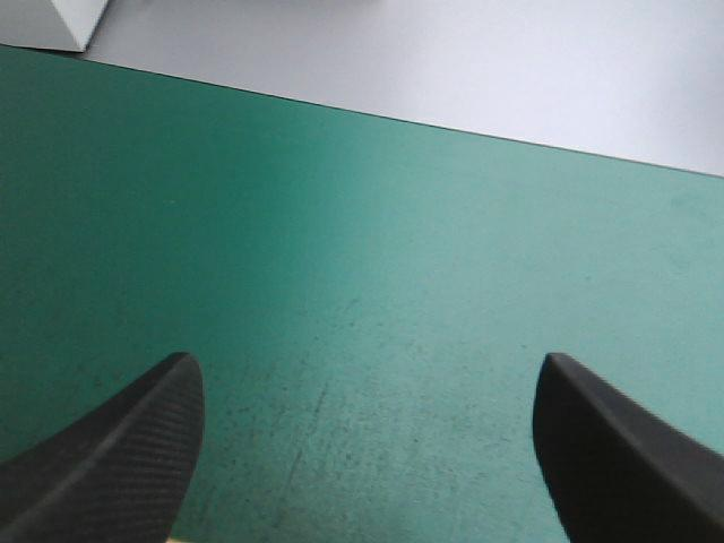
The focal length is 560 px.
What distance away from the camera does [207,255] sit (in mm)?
514

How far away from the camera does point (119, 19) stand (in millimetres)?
671

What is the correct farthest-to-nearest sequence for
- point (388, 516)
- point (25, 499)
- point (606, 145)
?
point (606, 145) > point (388, 516) > point (25, 499)

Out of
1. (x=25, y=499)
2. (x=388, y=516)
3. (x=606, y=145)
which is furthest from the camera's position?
(x=606, y=145)

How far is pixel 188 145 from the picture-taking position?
578mm

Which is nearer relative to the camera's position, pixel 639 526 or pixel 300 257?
pixel 639 526

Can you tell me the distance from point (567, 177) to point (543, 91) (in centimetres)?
11.3

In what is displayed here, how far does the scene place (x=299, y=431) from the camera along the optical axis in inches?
17.08

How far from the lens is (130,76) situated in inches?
24.81

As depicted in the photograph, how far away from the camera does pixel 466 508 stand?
1.316 feet

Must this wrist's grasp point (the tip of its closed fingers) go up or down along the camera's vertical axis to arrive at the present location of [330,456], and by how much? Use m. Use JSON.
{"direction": "down", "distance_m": 0.127}

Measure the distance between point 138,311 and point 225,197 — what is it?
0.134 meters

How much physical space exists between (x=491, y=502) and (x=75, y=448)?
379 mm

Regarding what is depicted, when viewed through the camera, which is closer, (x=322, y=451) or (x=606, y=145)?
(x=322, y=451)

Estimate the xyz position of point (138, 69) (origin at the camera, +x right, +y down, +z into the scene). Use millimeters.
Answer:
(-250, -198, 633)

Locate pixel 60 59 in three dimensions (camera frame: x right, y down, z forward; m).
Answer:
(-0.345, -0.214, 0.648)

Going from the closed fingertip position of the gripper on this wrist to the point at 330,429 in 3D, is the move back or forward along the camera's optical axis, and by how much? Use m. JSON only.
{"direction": "forward", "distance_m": 0.311}

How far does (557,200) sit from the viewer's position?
0.525 metres

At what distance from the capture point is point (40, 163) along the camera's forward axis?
0.574 meters

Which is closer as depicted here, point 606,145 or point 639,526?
point 639,526

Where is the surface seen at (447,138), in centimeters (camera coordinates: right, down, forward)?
(8.8, -10.9, 56.9)

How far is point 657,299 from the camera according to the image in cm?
47.2

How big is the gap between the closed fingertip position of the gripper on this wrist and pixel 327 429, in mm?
331

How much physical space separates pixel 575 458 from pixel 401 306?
1.240 ft

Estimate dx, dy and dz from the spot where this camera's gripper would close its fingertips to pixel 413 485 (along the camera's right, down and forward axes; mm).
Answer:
(37, 144, 288)

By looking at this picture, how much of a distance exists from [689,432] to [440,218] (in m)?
0.257

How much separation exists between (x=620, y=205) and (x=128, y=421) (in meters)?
0.515
